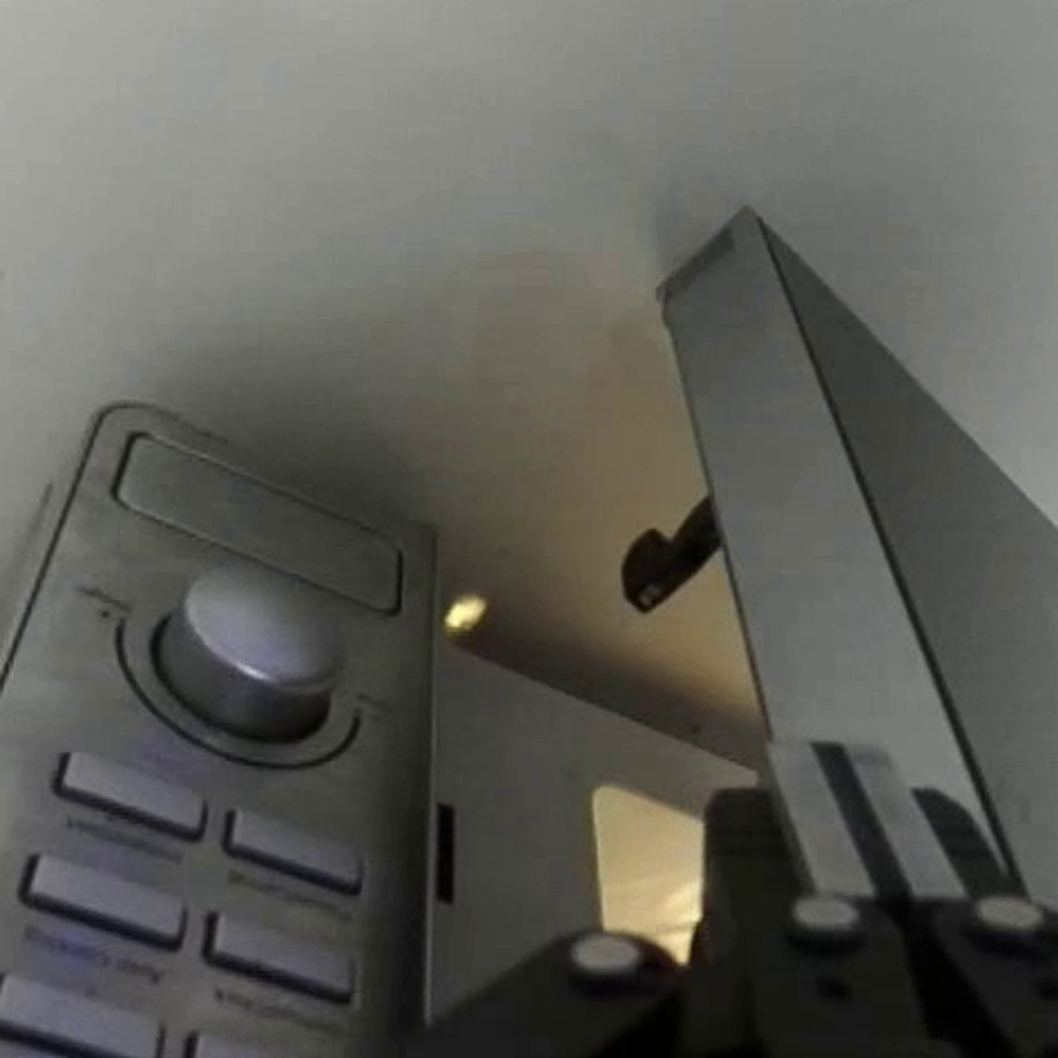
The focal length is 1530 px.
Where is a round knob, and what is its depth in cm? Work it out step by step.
Position in the image: (246, 648)
Edge pixels: (178, 610), (329, 701)
Span in pixels = √((329 - 178)² + (701 - 610)²) = 176 px
Actual span ≈ 3.0 cm
Depth = focal length · actual span / span in pixels = 1530 · 3.0 / 176 = 26.1 cm
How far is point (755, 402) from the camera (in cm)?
25.8
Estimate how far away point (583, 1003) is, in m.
0.116
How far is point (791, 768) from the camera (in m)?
0.161
